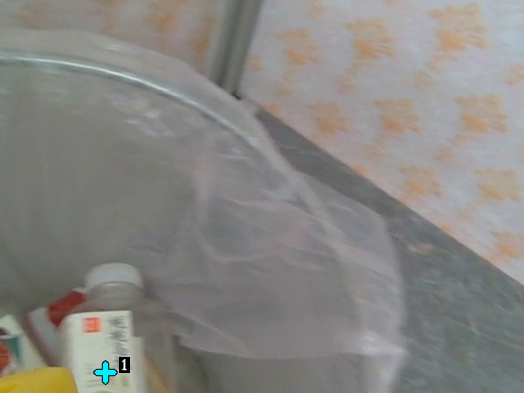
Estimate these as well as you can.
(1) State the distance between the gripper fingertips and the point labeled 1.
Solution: It's 24.3 cm.
